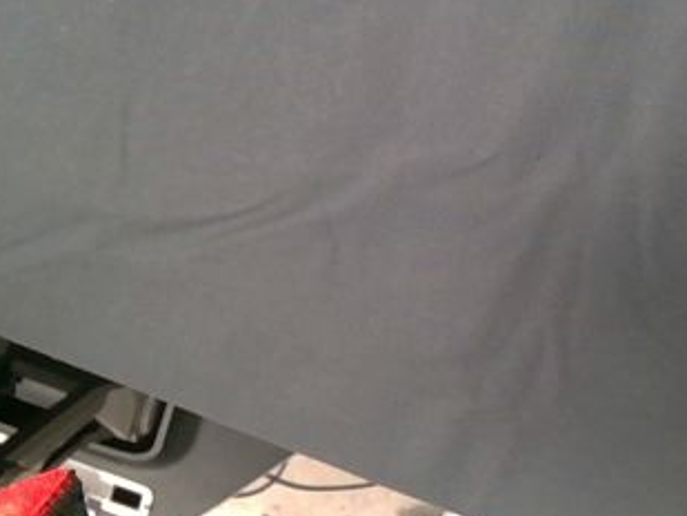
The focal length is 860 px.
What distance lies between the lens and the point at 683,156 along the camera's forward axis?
0.26 metres

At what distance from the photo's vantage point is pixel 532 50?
0.860 feet

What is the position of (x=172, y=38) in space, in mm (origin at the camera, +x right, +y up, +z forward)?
(-55, 71, 283)

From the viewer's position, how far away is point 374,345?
1.024 ft

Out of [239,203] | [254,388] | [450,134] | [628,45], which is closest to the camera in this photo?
[628,45]

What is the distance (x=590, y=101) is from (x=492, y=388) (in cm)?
11.0

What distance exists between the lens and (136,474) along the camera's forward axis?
1028mm

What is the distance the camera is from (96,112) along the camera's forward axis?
0.30 m

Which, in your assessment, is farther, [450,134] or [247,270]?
[247,270]

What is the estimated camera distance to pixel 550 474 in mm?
318

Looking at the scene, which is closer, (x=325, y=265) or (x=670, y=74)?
(x=670, y=74)

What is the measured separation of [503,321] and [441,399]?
0.131 feet

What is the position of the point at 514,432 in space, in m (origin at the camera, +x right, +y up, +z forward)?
(0.064, -0.065, 0.315)

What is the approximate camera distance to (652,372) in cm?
29.5

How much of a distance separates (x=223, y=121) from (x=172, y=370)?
0.10 metres

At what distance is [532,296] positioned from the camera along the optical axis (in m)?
0.29

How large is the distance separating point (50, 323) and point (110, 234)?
46mm

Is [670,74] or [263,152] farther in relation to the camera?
[263,152]

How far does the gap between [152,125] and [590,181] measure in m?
0.15

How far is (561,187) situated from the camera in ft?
0.91

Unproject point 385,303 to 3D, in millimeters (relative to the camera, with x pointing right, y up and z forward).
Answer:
(15, -16, 305)

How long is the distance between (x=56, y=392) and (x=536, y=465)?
0.65 metres

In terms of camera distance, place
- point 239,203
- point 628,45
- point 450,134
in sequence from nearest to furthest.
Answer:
point 628,45
point 450,134
point 239,203
